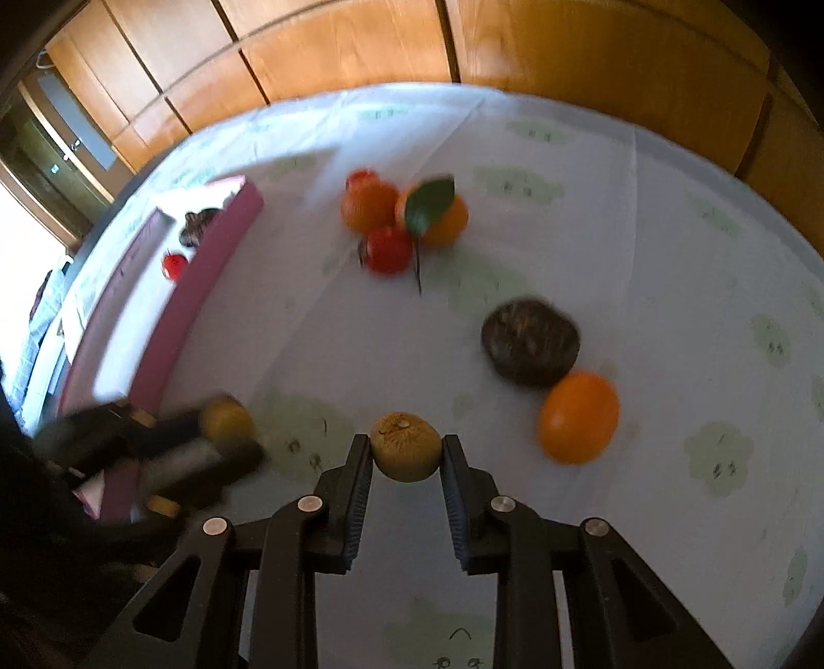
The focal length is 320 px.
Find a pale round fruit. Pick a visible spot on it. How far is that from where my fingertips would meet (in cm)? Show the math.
Where the fingertips would meet: pixel (408, 446), depth ≈ 12.9 cm
Pale round fruit: pixel (405, 442), depth ≈ 10.7 cm
Forward = object depth - fingertip depth = 10.7 - 12.9 = -2.2 cm
Right of the fingertips ≈ -0.1 cm
Down from the fingertips ≈ -0.8 cm
Total distance = √(forward² + right² + down²) = √((-2.2)² + (-0.1)² + (-0.8)²) = 2.3 cm
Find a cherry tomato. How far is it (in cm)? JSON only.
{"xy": [384, 249], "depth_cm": 16.2}
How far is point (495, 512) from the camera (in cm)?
7.3
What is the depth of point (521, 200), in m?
0.186
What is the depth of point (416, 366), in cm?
15.6
